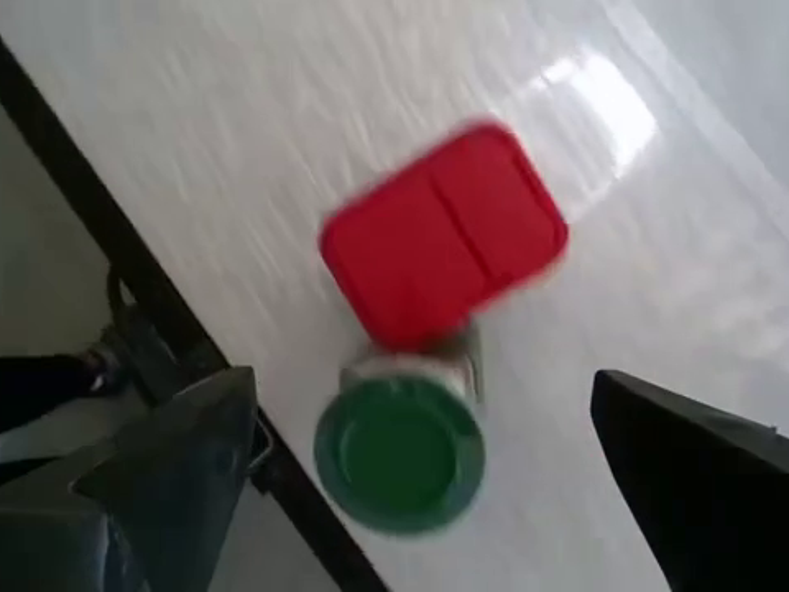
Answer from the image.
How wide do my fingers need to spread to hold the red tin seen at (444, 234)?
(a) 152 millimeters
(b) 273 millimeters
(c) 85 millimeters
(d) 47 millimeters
(d) 47 millimeters

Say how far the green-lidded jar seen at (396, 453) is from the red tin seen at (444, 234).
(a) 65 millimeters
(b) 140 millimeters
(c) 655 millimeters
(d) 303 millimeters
(a) 65 millimeters

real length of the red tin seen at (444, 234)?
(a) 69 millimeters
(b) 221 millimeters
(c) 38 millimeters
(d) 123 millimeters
(a) 69 millimeters

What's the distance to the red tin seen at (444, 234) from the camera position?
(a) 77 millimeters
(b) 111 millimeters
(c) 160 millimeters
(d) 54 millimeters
(c) 160 millimeters

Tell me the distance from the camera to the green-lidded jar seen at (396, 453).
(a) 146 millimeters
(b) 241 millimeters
(a) 146 millimeters

